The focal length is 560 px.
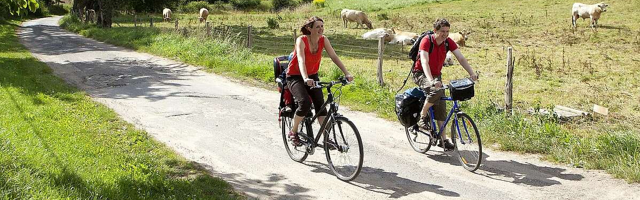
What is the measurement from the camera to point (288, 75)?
615 cm

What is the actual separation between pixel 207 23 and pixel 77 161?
14938 mm

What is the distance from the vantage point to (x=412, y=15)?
35.4m

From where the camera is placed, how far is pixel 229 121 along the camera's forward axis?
8870 mm

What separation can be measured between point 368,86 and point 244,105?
259 cm

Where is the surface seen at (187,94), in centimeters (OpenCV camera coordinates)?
(-268, -10, 1119)

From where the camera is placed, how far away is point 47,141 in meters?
6.44

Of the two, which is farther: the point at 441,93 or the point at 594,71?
the point at 594,71

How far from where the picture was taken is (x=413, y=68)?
6851 mm

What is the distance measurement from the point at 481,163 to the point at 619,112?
5013mm

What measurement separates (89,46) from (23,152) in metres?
17.8

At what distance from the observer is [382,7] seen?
147 ft

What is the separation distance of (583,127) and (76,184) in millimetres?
6961

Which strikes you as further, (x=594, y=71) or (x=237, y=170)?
(x=594, y=71)

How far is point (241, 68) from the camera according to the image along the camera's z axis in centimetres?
1383

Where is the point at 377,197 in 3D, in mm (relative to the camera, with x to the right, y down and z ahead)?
(562, 949, 5452)

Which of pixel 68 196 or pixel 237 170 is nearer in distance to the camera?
pixel 68 196

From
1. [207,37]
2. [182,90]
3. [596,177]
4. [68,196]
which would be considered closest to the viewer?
[68,196]

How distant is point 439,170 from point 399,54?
13.8m

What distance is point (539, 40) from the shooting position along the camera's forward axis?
21665 millimetres

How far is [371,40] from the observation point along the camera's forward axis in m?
24.2

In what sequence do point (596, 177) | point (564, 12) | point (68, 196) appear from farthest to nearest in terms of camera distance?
point (564, 12) → point (596, 177) → point (68, 196)

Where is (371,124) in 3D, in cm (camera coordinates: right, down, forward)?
(80, 39, 879)
